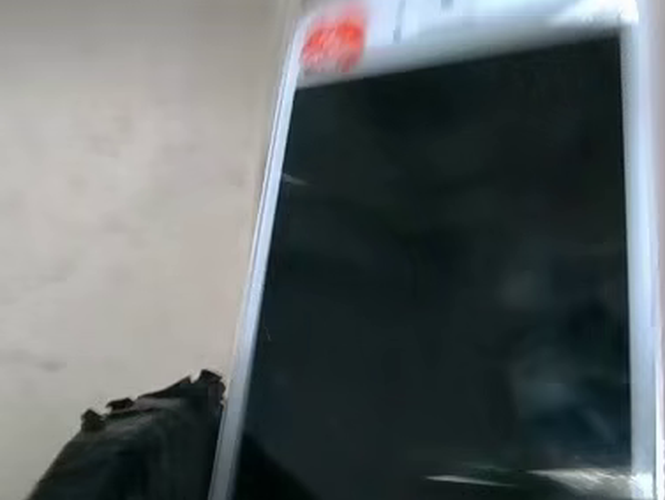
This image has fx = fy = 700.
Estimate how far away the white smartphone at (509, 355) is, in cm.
9.2
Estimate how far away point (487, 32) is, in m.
0.103
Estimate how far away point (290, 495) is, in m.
0.090
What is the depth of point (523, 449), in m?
0.084
